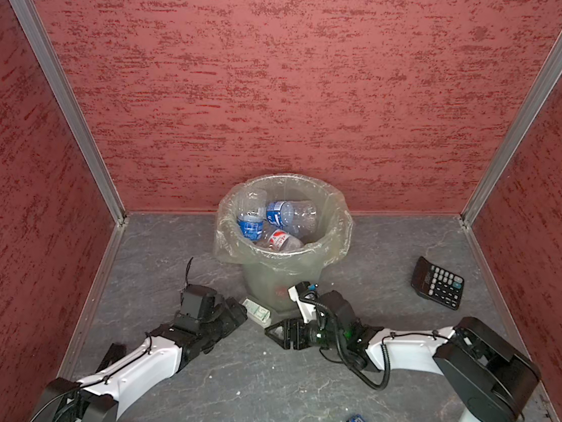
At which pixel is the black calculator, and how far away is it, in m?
(448, 287), 1.039 m
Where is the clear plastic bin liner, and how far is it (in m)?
(329, 237), 0.801 m
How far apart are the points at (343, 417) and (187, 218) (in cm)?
77.8
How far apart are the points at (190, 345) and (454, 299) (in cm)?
74.3
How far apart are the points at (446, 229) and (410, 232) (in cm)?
12.4
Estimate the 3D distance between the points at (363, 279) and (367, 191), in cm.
30.0
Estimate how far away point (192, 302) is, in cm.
70.0
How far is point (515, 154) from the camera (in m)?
1.040
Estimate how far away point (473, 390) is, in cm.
48.7
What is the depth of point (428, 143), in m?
1.053
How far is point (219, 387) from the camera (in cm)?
87.9
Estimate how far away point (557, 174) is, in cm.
88.4
